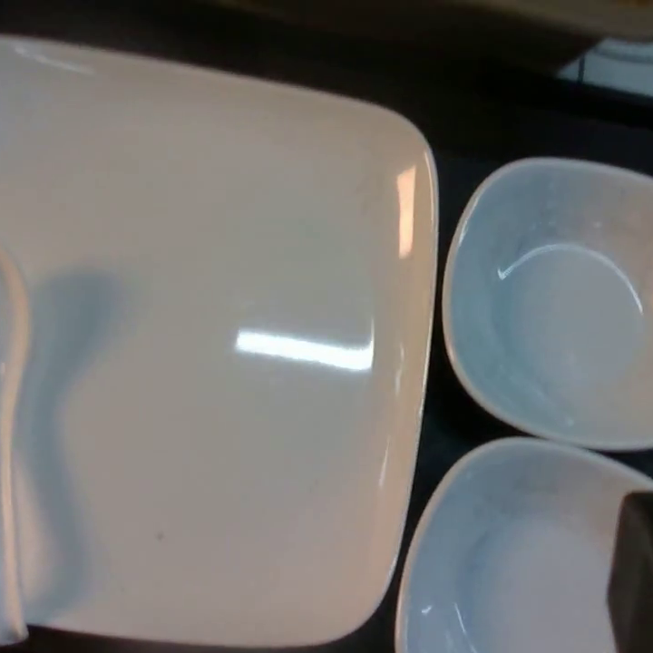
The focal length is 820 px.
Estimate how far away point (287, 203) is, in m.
0.382
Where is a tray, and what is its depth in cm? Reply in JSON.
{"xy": [495, 114], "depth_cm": 41.0}
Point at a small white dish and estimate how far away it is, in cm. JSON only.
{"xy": [588, 296], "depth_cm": 39.2}
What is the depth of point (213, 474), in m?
0.359
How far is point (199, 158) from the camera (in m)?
0.382
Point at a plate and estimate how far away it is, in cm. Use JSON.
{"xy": [205, 200], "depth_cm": 37.9}
